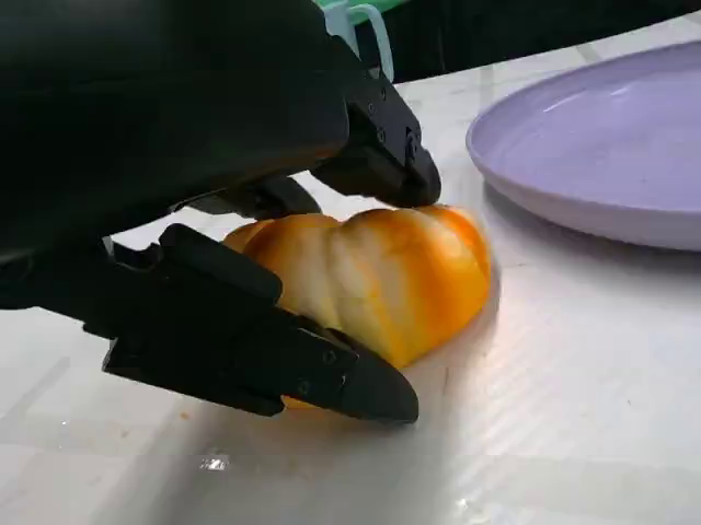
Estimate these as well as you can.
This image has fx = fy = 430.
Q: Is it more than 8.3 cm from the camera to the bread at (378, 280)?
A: yes
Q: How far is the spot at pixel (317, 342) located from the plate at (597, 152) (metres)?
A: 0.193
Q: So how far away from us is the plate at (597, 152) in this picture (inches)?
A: 8.5
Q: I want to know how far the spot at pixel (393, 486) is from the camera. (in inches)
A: 4.2
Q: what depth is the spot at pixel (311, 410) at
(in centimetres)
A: 13.4
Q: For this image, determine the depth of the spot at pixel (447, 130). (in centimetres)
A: 31.0
